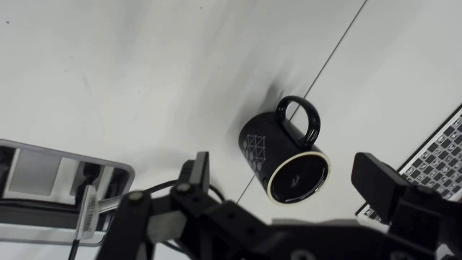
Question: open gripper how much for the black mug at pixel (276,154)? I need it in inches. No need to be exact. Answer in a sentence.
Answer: A gripper closing on the black mug at pixel (276,154) needs an opening of about 3 inches.

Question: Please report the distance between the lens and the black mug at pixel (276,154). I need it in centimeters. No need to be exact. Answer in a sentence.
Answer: From the viewpoint of this photo, the black mug at pixel (276,154) is 30 centimeters away.

